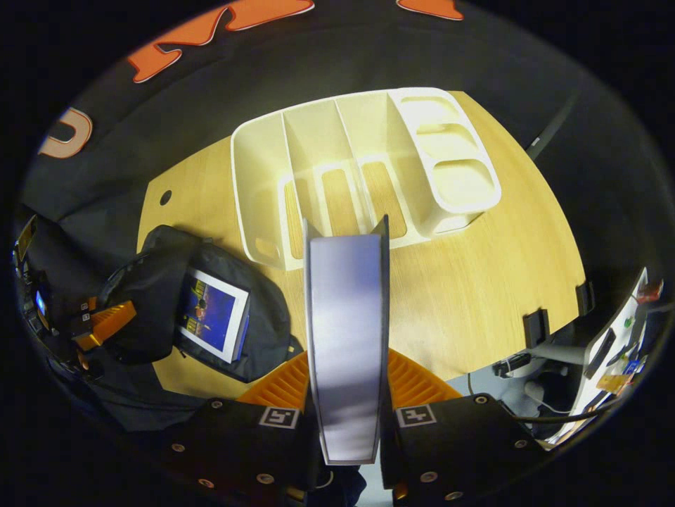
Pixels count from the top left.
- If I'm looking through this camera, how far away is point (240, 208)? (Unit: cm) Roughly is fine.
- Roughly 28 cm.
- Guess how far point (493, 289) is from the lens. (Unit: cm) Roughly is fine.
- Its depth is about 32 cm.
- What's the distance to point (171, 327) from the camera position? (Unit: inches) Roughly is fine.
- Somewhere near 13 in.
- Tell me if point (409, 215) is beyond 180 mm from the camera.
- Yes.
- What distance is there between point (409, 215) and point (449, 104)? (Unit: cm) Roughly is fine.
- About 23 cm apart.
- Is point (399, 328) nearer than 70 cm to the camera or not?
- Yes.
